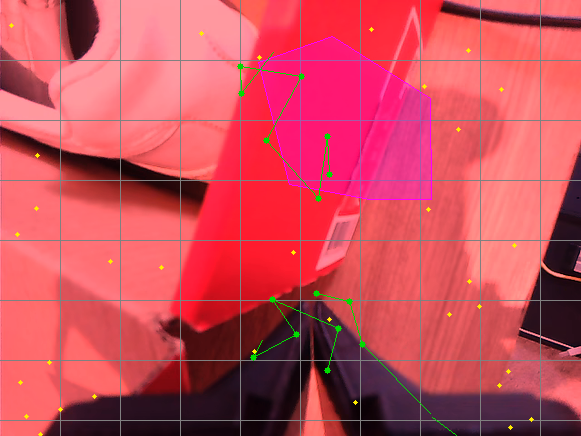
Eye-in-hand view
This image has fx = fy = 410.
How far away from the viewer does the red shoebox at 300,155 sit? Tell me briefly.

Close to 89 mm.

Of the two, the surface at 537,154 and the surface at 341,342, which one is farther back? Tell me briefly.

Looks like the surface at 537,154.

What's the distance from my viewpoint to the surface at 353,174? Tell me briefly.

The depth is 134 mm.

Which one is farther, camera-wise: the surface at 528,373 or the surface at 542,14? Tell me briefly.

Farther: the surface at 528,373

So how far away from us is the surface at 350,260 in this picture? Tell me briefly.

Around 182 mm.

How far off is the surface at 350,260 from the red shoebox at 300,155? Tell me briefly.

I'd say 101 mm.

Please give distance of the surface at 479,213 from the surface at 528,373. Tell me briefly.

They're about 860 mm apart.

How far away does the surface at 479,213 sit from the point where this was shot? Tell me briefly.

The depth is 164 mm.

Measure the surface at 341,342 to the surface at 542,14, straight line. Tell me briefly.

approx 146 mm

